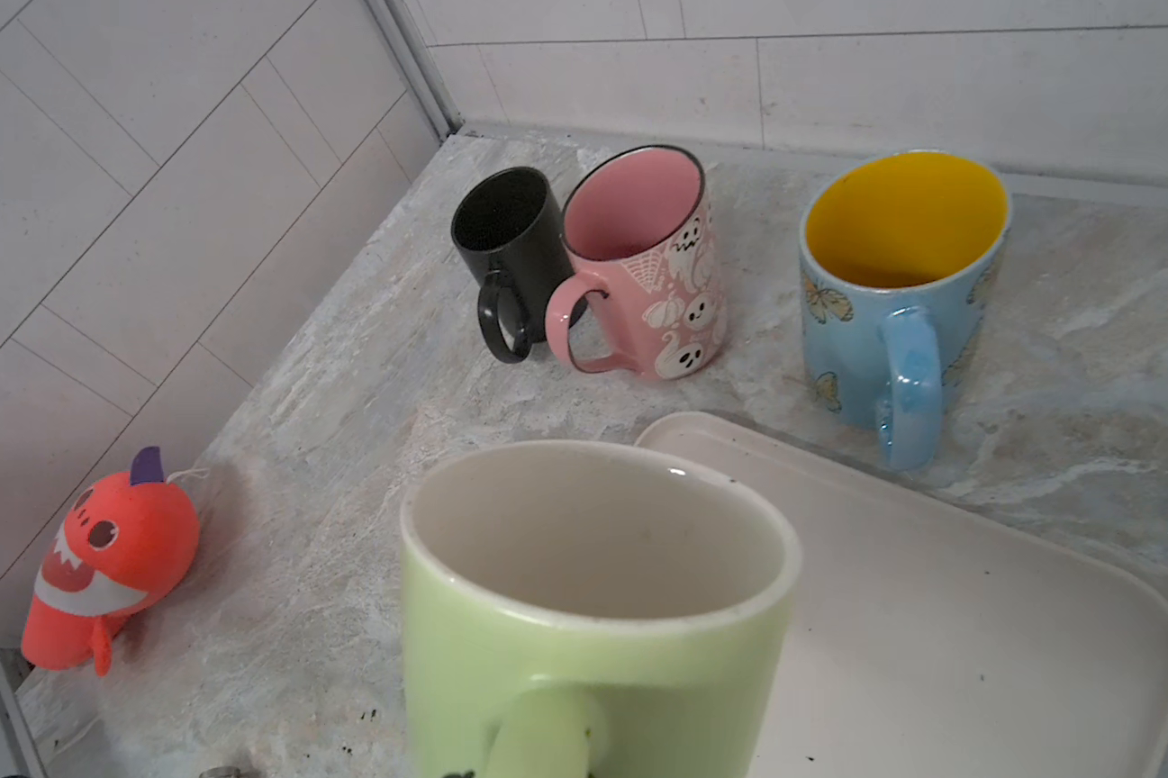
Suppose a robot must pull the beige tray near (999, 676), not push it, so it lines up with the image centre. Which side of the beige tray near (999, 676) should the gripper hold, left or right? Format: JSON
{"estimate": "left"}
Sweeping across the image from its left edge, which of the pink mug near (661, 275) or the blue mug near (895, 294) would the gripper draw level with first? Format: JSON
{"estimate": "the pink mug"}
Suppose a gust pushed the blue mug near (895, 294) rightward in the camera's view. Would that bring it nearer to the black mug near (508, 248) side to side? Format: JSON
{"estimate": "no"}
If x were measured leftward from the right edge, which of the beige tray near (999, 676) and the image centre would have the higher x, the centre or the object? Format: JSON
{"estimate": "the centre"}
